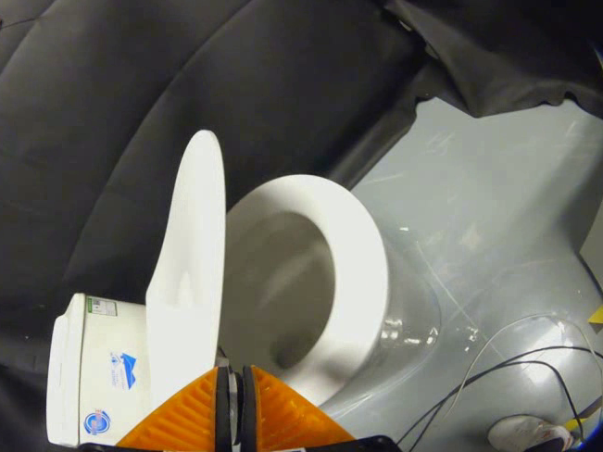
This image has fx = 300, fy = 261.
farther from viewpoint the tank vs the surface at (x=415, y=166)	The surface at (x=415, y=166).
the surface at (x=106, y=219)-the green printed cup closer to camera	Not in frame.
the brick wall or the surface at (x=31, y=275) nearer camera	Brick wall not visible.
